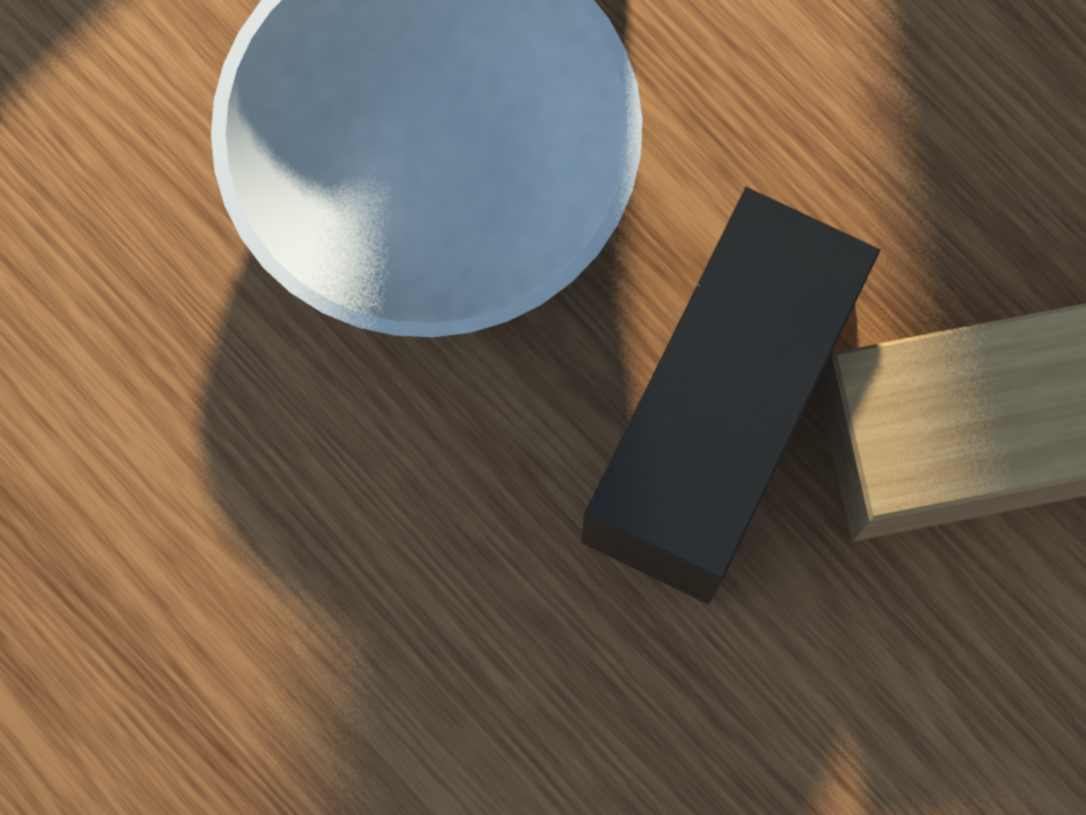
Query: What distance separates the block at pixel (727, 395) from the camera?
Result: Roughly 45.5 centimeters.
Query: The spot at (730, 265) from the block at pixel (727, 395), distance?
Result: Roughly 2.7 centimeters.
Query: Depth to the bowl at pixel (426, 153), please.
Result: Roughly 50.4 centimeters.
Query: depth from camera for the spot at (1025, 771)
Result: Roughly 48.1 centimeters.
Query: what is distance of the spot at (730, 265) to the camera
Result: Roughly 46.1 centimeters.
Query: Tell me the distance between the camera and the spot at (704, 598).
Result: Roughly 48.1 centimeters.
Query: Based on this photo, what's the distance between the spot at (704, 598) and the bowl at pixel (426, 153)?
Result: Roughly 11.5 centimeters.
